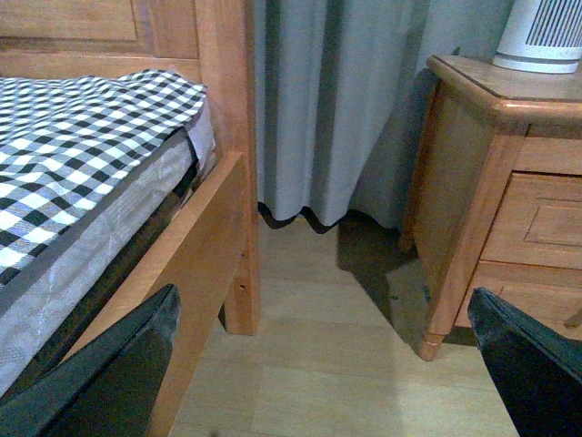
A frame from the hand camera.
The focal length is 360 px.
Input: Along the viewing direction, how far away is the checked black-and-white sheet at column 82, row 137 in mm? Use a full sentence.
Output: The camera's distance to the checked black-and-white sheet at column 82, row 137 comes out to 290 mm.
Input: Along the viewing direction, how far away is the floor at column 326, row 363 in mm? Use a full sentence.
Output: The camera's distance to the floor at column 326, row 363 comes out to 671 mm.
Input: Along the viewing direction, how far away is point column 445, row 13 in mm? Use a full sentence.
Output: The camera's distance to point column 445, row 13 comes out to 713 mm.
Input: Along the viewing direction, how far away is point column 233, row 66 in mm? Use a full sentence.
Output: The camera's distance to point column 233, row 66 comes out to 447 mm.
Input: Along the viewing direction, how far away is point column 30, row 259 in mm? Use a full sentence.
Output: The camera's distance to point column 30, row 259 comes out to 188 mm.
